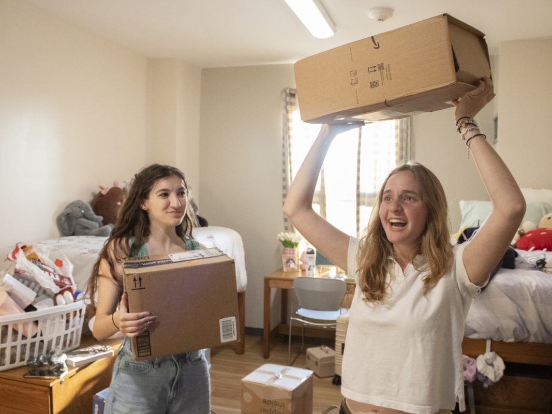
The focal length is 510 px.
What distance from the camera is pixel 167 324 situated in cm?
131

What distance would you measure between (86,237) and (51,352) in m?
1.41

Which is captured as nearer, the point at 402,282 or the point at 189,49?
the point at 402,282

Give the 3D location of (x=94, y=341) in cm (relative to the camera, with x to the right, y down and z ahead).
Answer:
(-85, 63, 239)

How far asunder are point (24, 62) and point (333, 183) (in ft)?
8.45

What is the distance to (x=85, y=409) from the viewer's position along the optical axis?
216 cm

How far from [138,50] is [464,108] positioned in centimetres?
366

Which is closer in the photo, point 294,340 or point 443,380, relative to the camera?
point 443,380

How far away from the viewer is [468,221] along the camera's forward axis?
3.79 metres

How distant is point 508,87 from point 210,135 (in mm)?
2615

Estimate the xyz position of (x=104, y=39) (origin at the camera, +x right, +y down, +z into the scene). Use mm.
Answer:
(-1330, -1300, 3950)

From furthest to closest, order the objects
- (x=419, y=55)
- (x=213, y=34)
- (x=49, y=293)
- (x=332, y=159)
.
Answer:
(x=332, y=159), (x=213, y=34), (x=49, y=293), (x=419, y=55)

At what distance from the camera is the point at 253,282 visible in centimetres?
475

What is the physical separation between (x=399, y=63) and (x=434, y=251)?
1.46 feet

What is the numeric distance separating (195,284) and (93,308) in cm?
132

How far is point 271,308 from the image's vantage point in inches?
185

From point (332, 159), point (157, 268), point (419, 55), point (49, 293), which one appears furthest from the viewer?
point (332, 159)

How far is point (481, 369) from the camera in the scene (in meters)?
2.62

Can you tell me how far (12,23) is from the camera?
311cm

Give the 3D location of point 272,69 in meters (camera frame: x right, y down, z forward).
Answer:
(-0.03, -1.26, 4.64)

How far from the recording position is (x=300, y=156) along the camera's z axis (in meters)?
4.59

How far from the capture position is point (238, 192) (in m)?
4.80

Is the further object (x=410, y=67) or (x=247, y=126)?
(x=247, y=126)
